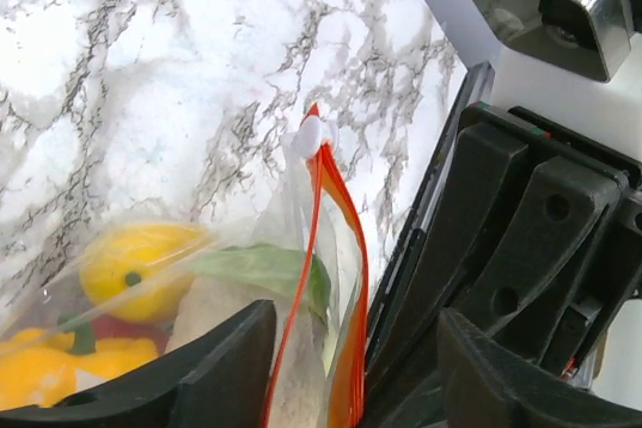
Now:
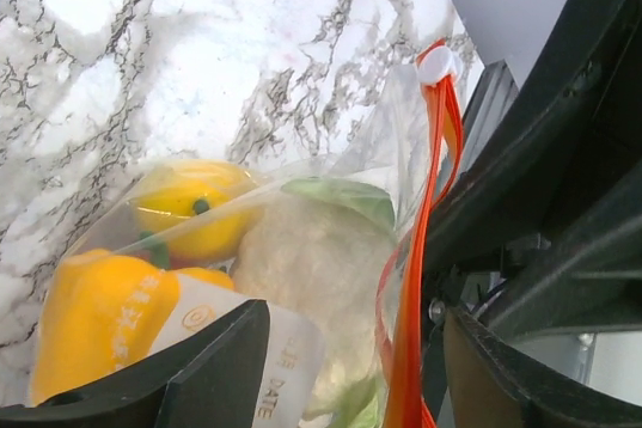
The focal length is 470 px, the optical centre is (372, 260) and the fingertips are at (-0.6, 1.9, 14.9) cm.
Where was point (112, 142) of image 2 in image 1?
[74, 200]
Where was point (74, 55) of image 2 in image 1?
[30, 120]
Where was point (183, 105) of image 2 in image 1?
[145, 154]
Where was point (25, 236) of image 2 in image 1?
out of view
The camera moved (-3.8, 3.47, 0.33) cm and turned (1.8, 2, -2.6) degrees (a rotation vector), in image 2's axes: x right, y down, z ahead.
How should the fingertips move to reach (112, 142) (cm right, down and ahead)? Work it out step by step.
Match in image 1: (74, 200)
Lens distortion: small
Without the rotation = (74, 200) rotated by (-1.8, -2, 2.6) degrees = (55, 200)
Parallax in y = 200 - 142 = 58 px
Pixels from centre = 200 - 260 = -60 px
Depth = (focal length * move down - pixels from centre * move ahead) / parallax = (470 * 3.47 - (-60) * 0.33) / 58 = (1630.9 - (-19.8)) / 58 = 1650.7 / 58 = 28.5 cm
Right of the camera ~ -16.0 cm
Down from the camera ~ -7.2 cm
From the fingertips = (right, down, depth) - fingertips = (-16.0, -7.2, 28.5) - (-0.6, 1.9, 14.9) = (-15.4, -9.1, 13.6) cm
Is that point where the fingertips would close? no
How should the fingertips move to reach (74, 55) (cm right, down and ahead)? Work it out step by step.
Match in image 1: (30, 120)
Lens distortion: small
Without the rotation = (30, 120) rotated by (-1.8, -2, 2.6) degrees = (14, 117)
Parallax in y = 117 - 55 = 62 px
Pixels from centre = 117 - 260 = -143 px
Depth = (focal length * move down - pixels from centre * move ahead) / parallax = (470 * 3.47 - (-143) * 0.33) / 62 = (1630.9 - (-47.19)) / 62 = 1678.09 / 62 = 27.1 cm
Right of the camera ~ -17.4 cm
Down from the camera ~ -12.0 cm
From the fingertips = (right, down, depth) - fingertips = (-17.4, -12.0, 27.1) - (-0.6, 1.9, 14.9) = (-16.8, -13.9, 12.2) cm
Is that point where the fingertips would close? no
